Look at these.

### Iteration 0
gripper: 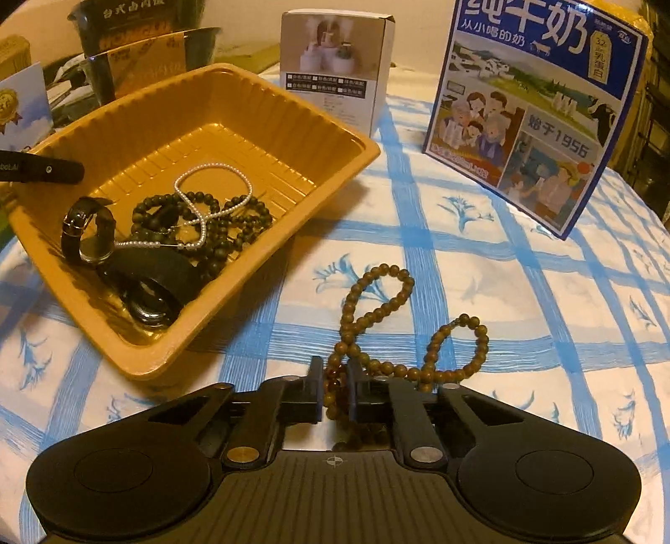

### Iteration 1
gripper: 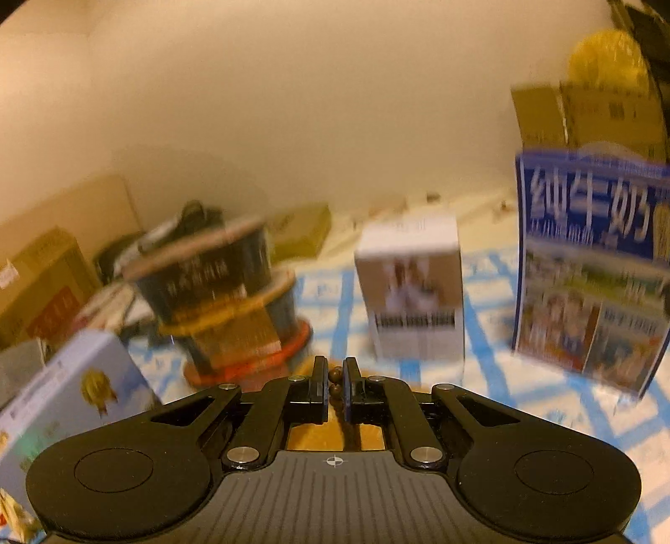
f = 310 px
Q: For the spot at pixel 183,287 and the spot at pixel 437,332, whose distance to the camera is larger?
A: the spot at pixel 437,332
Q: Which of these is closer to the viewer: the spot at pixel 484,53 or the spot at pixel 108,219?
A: the spot at pixel 484,53
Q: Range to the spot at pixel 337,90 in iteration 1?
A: 959 mm
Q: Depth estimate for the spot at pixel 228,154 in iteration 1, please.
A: 1107 mm
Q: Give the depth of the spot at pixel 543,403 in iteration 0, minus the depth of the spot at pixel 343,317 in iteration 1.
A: -447 mm
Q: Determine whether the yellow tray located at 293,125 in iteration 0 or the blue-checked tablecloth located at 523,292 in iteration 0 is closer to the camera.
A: the blue-checked tablecloth
